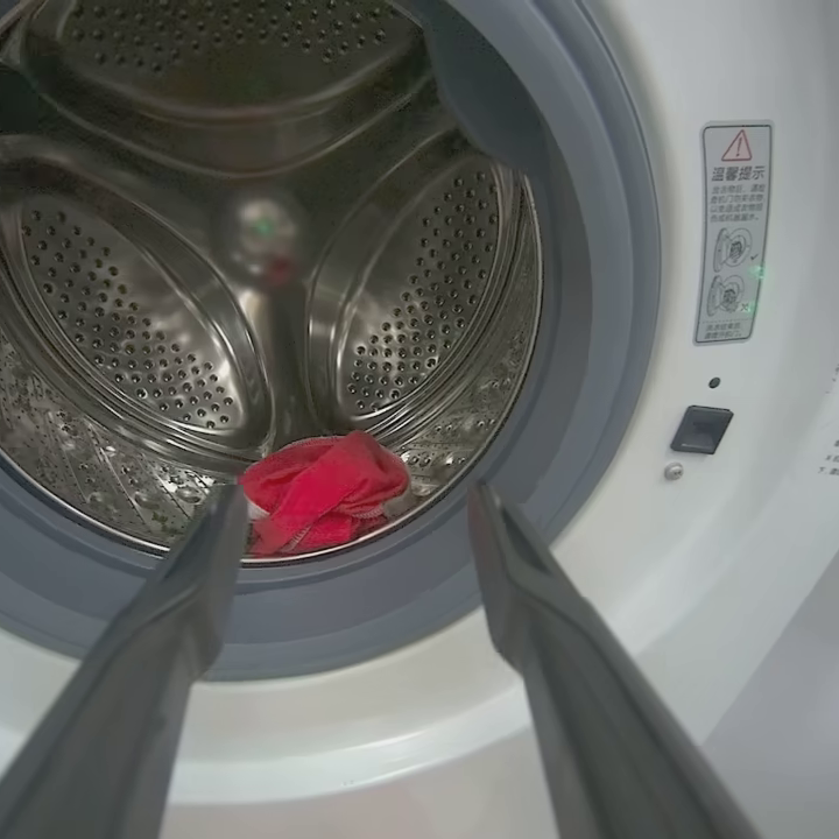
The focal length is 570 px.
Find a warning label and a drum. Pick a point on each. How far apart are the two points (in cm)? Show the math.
Warning label: pixel (734, 233), depth: about 20.0 cm
Drum: pixel (135, 291), depth: about 50.7 cm
Difference in the image plane: about 33.5 cm
Depth difference = 50.7 - 20.0 = 30.7 cm
Total distance = sqrt(difference in the image plane^2 + depth difference^2) = sqrt(33.5^2 + 30.7^2) = 45.4 cm
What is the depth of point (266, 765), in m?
0.311
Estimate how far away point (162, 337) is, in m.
0.537
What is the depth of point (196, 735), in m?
0.302
